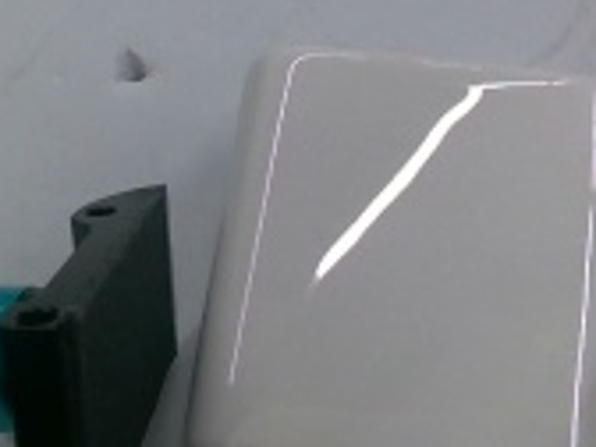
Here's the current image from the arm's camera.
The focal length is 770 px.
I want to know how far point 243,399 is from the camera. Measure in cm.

Maybe 7.4 centimetres.

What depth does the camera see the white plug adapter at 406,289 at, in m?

That's 0.076 metres.

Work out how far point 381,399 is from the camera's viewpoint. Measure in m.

0.073 metres, roughly.

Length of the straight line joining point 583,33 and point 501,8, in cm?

1.4 centimetres or so.

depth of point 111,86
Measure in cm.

Its depth is about 12.3 centimetres.

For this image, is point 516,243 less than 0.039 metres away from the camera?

no

